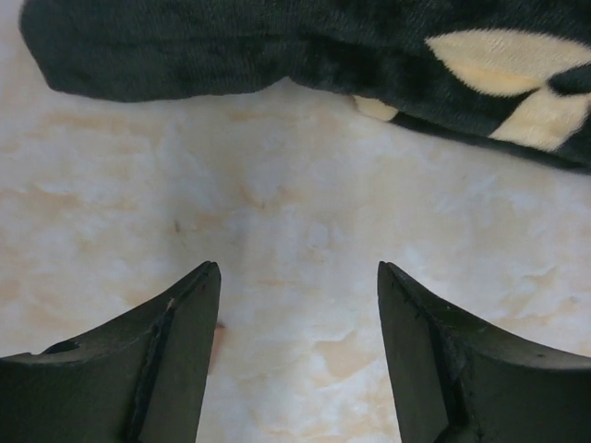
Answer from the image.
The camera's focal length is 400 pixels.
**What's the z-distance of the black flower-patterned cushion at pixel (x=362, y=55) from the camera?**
about 19.1 cm

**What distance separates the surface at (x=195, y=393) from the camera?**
about 11.5 cm

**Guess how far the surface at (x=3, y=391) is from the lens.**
about 4.6 cm

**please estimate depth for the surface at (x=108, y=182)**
about 24.9 cm

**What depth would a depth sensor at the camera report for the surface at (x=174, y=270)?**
about 24.9 cm

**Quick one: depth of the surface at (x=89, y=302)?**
about 24.4 cm

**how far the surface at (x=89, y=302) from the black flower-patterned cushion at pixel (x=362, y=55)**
about 21.1 cm

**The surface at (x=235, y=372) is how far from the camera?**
about 25.0 cm

